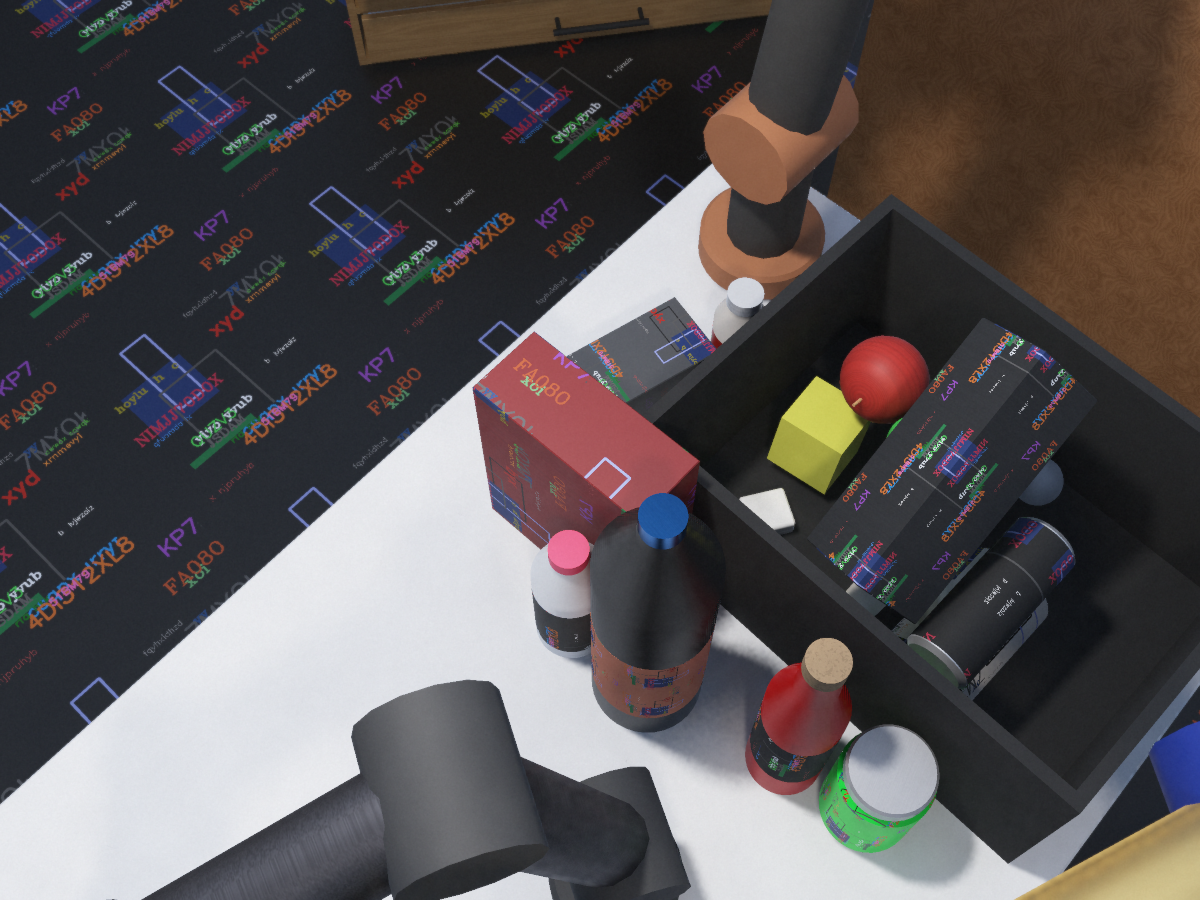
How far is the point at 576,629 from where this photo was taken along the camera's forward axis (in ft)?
3.35

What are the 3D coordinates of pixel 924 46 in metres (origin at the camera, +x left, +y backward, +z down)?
(-0.338, -1.399, -0.421)

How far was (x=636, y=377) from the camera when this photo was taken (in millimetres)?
1113

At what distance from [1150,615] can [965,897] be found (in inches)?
11.16

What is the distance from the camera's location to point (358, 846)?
61.1 cm

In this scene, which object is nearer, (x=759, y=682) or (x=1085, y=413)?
(x=1085, y=413)

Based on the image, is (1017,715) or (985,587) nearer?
(985,587)

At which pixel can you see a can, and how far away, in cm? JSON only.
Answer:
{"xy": [993, 600], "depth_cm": 95.7}

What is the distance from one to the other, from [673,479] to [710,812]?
0.28m

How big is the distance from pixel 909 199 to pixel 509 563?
75.1 centimetres

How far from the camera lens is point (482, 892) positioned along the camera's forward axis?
99.7cm

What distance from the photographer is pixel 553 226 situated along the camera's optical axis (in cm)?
209.1

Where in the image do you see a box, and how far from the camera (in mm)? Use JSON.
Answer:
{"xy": [951, 469], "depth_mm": 903}

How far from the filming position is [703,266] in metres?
1.25

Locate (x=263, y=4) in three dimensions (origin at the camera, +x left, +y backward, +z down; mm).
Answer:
(578, -2308, -766)

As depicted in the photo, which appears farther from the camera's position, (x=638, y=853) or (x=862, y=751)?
(x=862, y=751)

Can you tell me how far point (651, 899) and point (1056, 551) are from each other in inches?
15.04

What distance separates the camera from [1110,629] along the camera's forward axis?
1090 mm

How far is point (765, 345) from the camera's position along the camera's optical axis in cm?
106.6
